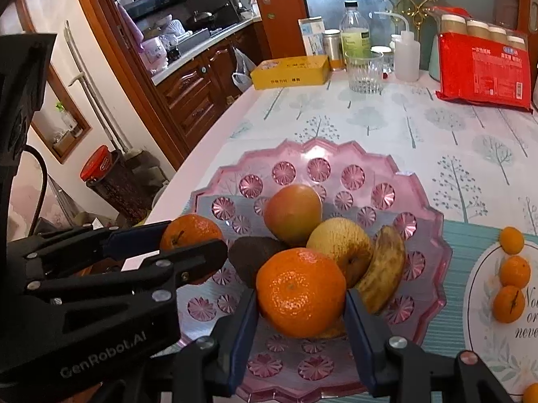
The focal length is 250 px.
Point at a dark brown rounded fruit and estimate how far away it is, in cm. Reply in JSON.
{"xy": [251, 256], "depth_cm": 23.3}
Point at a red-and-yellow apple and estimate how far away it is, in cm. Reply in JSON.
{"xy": [294, 213], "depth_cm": 23.5}
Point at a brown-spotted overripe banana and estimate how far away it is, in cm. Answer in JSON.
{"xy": [386, 266], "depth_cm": 19.4}
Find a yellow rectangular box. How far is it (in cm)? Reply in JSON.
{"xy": [289, 71], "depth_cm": 49.1}
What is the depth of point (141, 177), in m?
1.221
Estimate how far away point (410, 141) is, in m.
0.355
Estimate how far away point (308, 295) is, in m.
0.103
